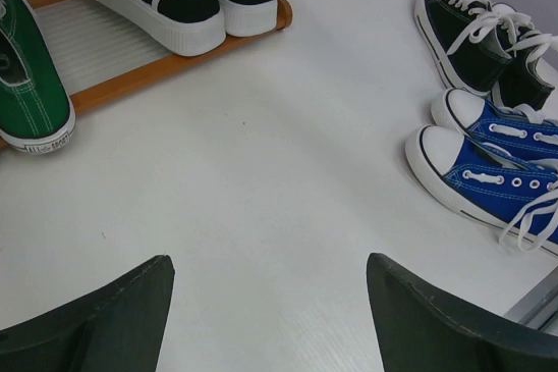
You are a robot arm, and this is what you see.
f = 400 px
(1) How far would the fingers have to move in a straight line to touch the blue shoe at 531,200, in millimeters? A rough figure will do.
Solution: about 404 millimeters
